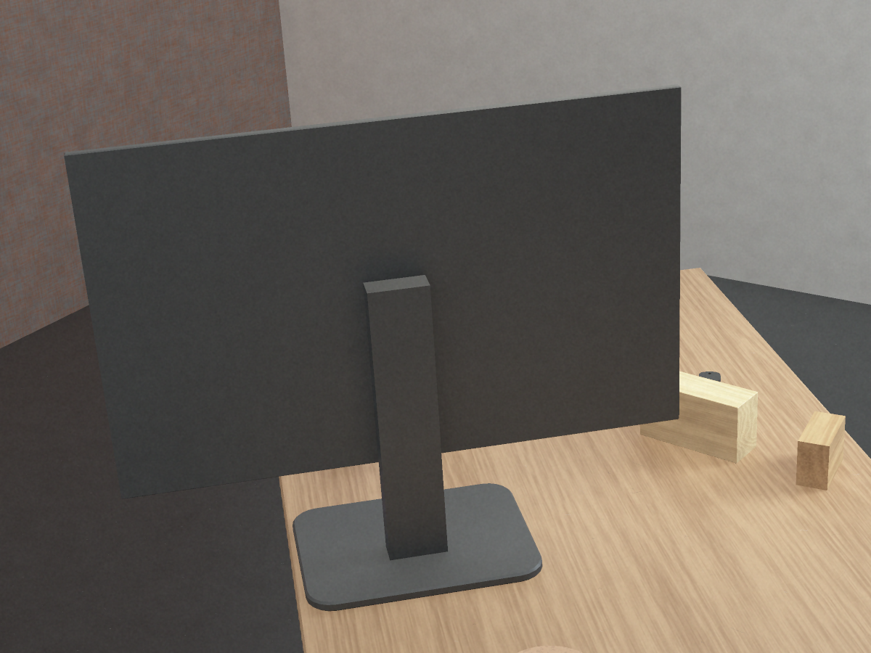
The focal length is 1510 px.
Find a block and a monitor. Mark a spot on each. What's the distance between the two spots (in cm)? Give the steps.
Block: pixel (820, 450), depth ≈ 147.7 cm
Monitor: pixel (386, 315), depth ≈ 130.7 cm
Gap across the image ≈ 43.8 cm
Depth gap = 147.7 − 130.7 = 17.0 cm
Total distance = √(gap across the image² + depth gap²) = √(43.8² + 17.0²) = 47.0 cm
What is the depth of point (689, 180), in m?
4.21
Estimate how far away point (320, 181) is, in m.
1.28
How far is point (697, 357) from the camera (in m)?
1.78
